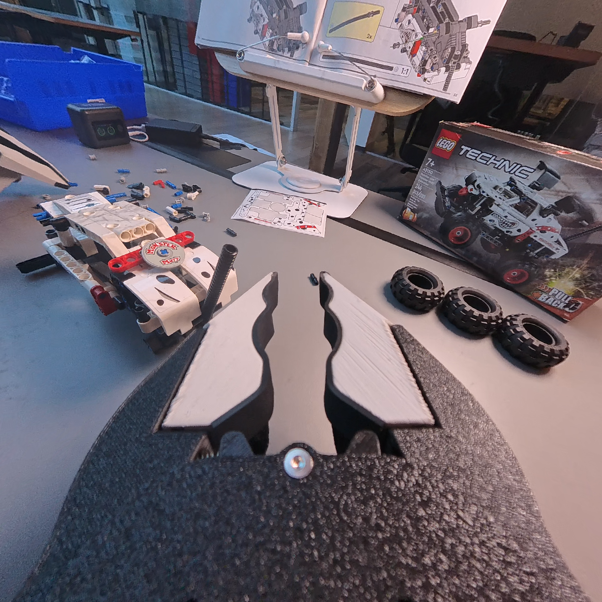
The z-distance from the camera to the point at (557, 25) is 210.0 cm.
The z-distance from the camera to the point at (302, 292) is 27.1 cm.
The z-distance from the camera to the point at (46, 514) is 12.6 cm.
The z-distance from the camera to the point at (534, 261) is 30.0 cm.
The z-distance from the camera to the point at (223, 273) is 12.9 cm.
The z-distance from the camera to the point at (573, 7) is 202.9 cm.
